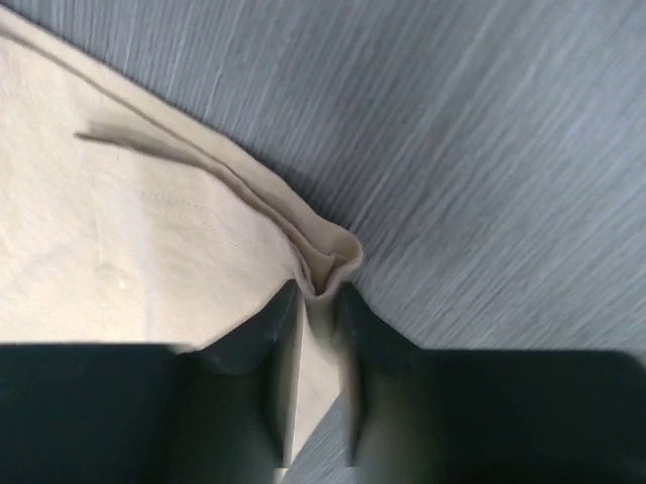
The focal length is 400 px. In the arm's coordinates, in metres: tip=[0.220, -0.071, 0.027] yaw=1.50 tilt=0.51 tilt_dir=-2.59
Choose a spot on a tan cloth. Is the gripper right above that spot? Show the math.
Tan cloth: pixel (146, 231)
Spot straight below the gripper: (322, 279)
Offset right in the image ≈ -0.086 m
Offset up in the image ≈ 0.006 m
Image right, in the arm's axes = (cos(yaw), sin(yaw)) = (cos(1.50), sin(1.50)) = (0.071, 0.997)
Image up, in the arm's axes = (-sin(yaw), cos(yaw)) = (-0.997, 0.071)
Move = offset right × image right + offset up × image up = -0.086 × (0.071, 0.997) + 0.006 × (-0.997, 0.071) = (-0.012, -0.085) m
Target = tip + move = (0.220, -0.071) + (-0.012, -0.085) = (0.208, -0.156) m
Distance to move = √((-0.012)² + (-0.085)²) = 0.086 m
Lined up (within 0.02 m)? 0.086 ≥ 0.02, so no
